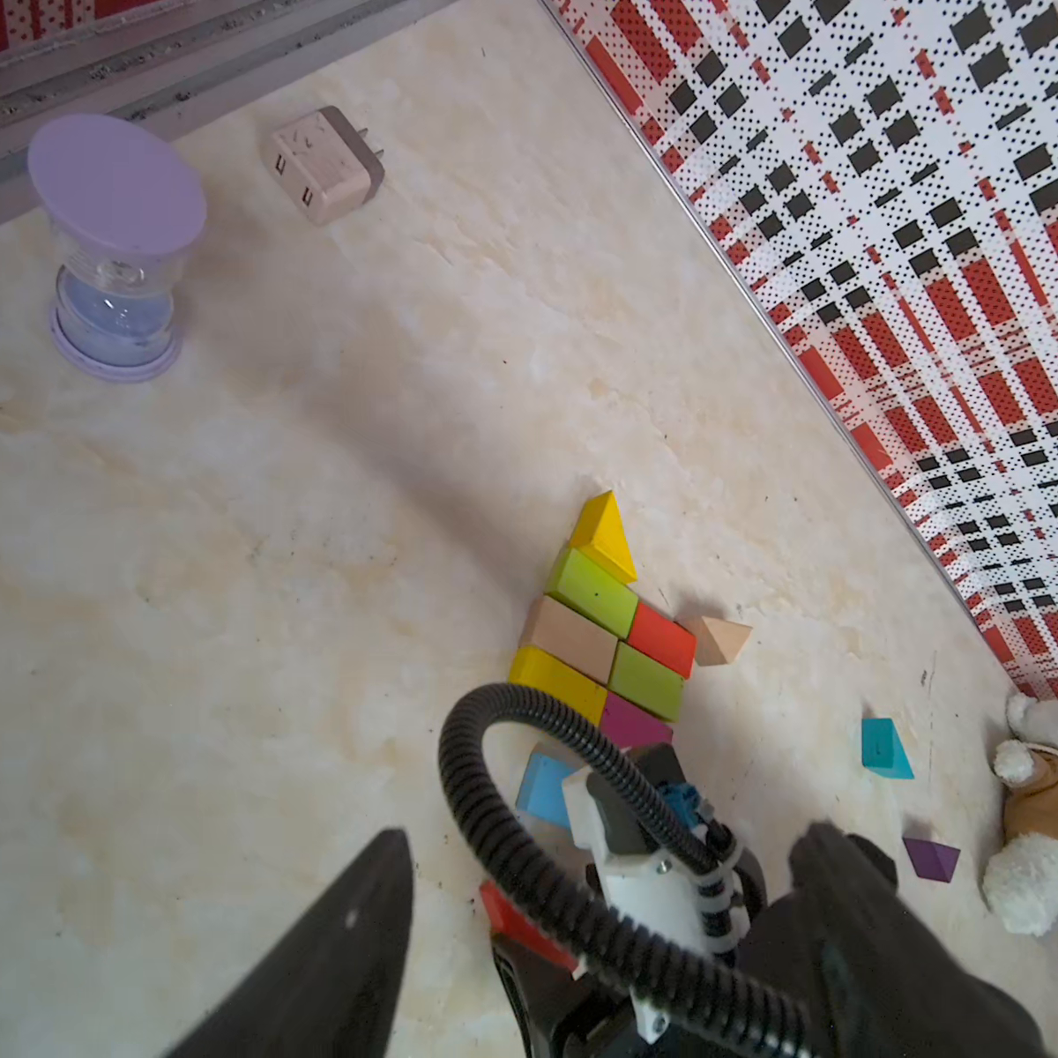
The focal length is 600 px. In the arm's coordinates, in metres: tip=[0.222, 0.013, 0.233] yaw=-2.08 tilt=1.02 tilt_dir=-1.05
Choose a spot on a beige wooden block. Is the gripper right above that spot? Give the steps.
Beige wooden block: pixel (568, 637)
Where the gripper would land: (455, 831)
Gap right in the image ≈ 0.142 m
Gap up in the image ≈ 0.077 m
Image right, in the arm's axes = (cos(yaw), sin(yaw)) = (cos(-2.08), sin(-2.08)) = (-0.487, -0.873)
Image up, in the arm's axes = (-sin(yaw), cos(yaw)) = (0.873, -0.487)
Move = gap right × image right + gap up × image up = 0.142 × (-0.487, -0.873) + 0.077 × (0.873, -0.487) = (-0.002, -0.161) m
Goal = tip + move = (0.222, 0.013) + (-0.002, -0.161) = (0.220, -0.148) m
Length of the move = √((-0.002)² + (-0.161)²) = 0.161 m
Lined up (within 0.02 m)? 0.161 ≥ 0.02, so no
